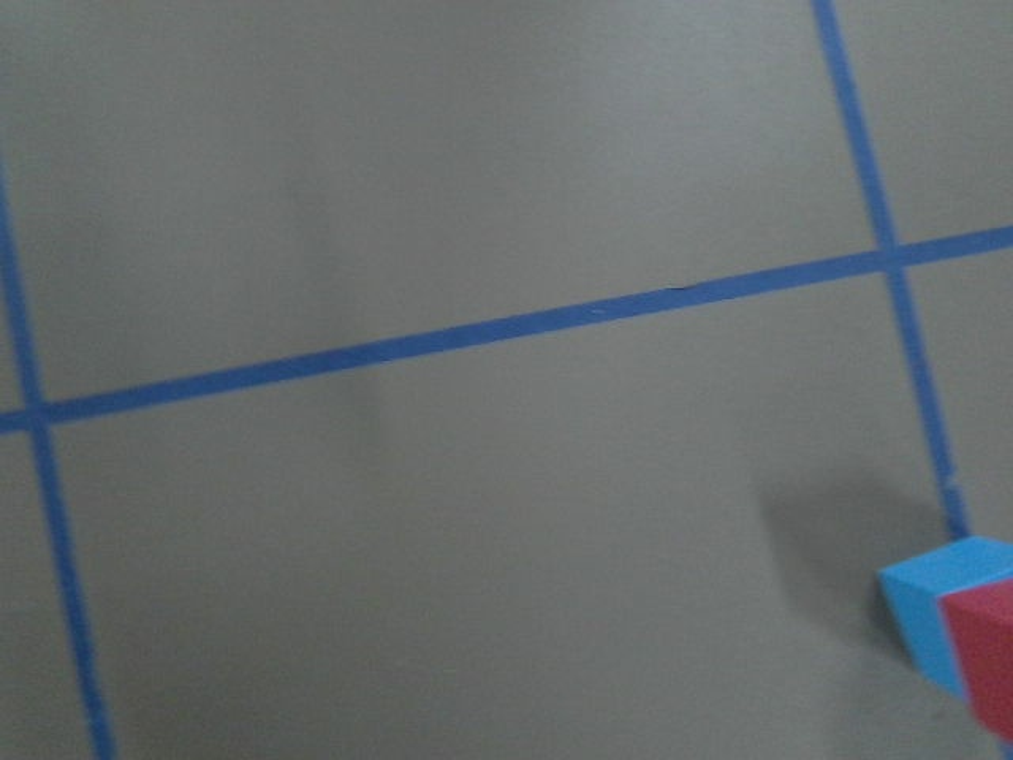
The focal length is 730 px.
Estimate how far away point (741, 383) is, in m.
0.34
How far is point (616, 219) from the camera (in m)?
0.34
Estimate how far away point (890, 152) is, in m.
0.34
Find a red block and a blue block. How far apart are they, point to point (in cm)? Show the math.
Red block: pixel (978, 613), depth ≈ 26.4 cm
Blue block: pixel (969, 562), depth ≈ 30.7 cm
Gap across the image ≈ 2.4 cm
Depth gap = 30.7 - 26.4 = 4.3 cm
Straight-line distance = √(gap across the image² + depth gap²) = √(2.4² + 4.3²) = 4.9 cm
